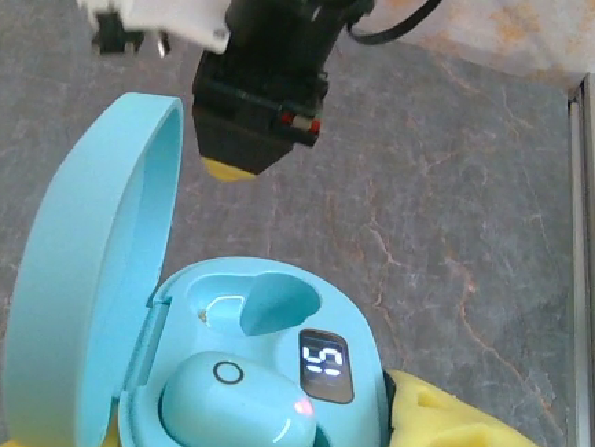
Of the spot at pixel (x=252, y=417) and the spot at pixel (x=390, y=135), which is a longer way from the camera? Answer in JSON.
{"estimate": "spot at pixel (x=390, y=135)"}
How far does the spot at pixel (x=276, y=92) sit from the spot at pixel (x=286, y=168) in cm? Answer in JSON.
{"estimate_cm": 23.2}
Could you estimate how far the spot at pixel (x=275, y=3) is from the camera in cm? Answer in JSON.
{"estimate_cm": 23.9}
